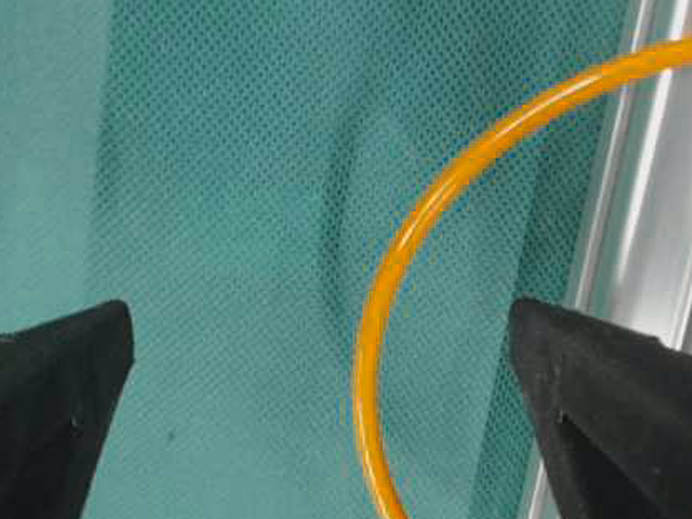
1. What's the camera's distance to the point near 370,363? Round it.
~0.19 metres
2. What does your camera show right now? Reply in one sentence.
A glossy orange tube or cable lies across a teal textured fabric, with a silvery metal bar along the right side and two dark gripper fingers at the lower edges.
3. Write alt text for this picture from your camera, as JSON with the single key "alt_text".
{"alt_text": "Close view of a shiny orange tube or cable curving over teal fabric beside a silver metal bar, between two dark gripper fingers."}
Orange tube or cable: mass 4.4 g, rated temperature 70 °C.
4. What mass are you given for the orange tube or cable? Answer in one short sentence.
Its mass is given as 4.4 g.
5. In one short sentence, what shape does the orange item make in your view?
It makes a smooth curved arc.
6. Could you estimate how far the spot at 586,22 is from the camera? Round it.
~0.20 metres
